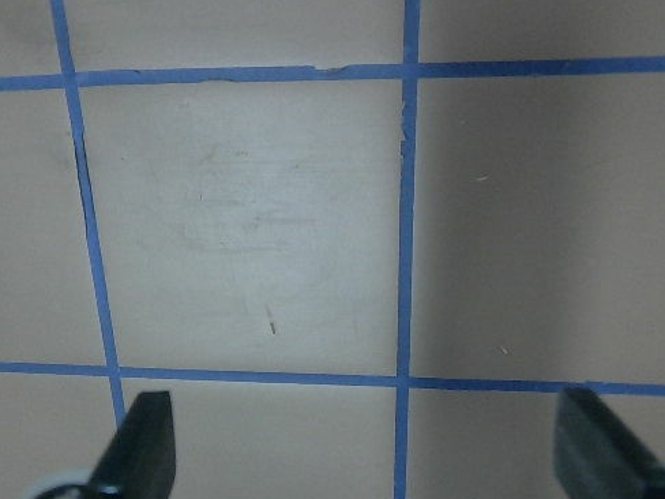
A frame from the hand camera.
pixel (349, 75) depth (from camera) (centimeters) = 42.9
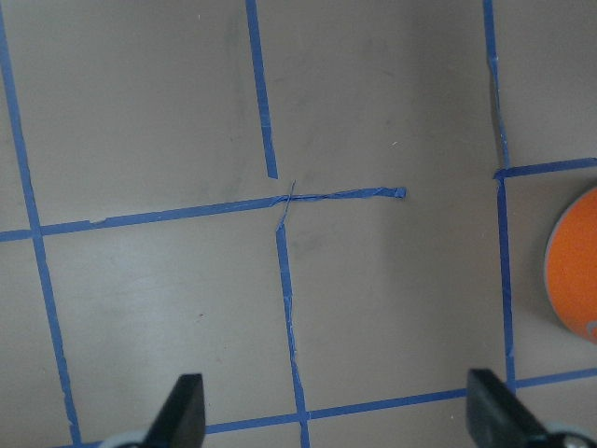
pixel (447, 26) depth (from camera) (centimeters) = 43.4
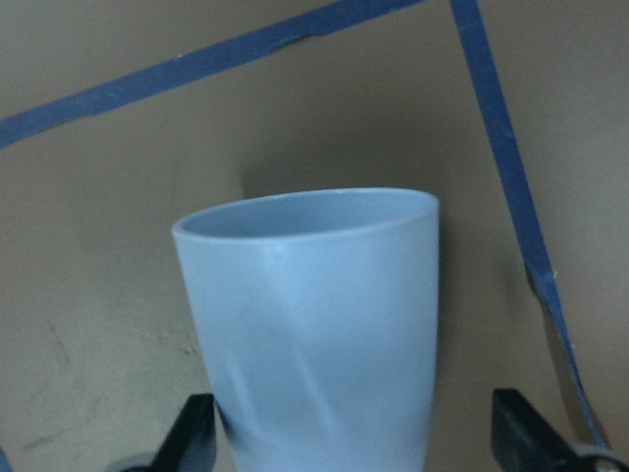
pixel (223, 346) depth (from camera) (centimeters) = 12.8
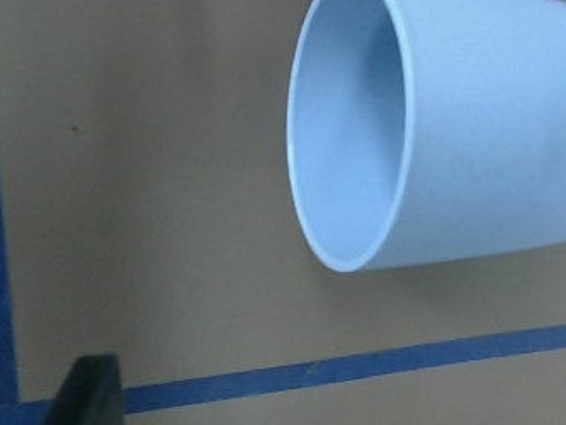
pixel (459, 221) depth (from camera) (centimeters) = 18.6
